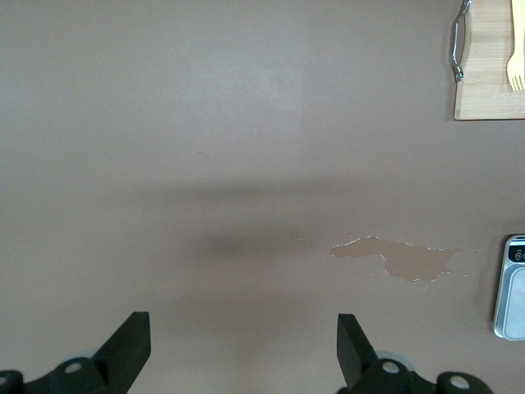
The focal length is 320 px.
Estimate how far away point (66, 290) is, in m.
0.559
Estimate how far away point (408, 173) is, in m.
0.536
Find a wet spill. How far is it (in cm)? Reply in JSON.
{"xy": [407, 262], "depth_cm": 57.3}
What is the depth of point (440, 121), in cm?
51.8
